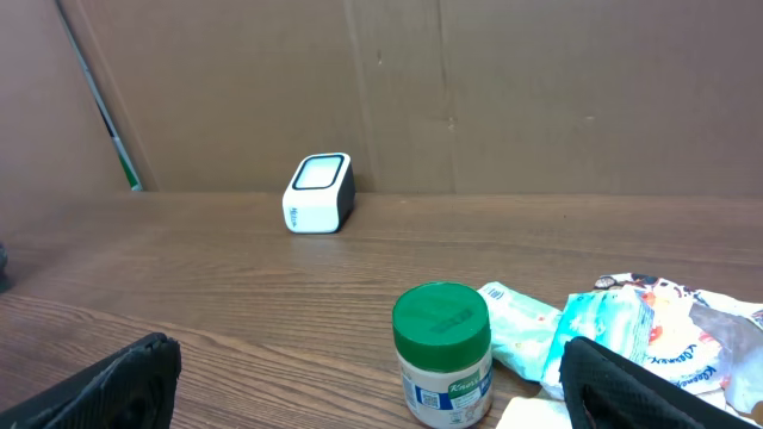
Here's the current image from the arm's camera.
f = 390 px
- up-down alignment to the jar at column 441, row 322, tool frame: 10 cm down
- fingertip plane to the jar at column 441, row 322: 13 cm
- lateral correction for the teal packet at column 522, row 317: right
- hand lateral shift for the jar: 4 cm to the right
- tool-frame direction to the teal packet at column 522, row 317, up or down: down
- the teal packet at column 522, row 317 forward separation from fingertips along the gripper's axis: 19 cm
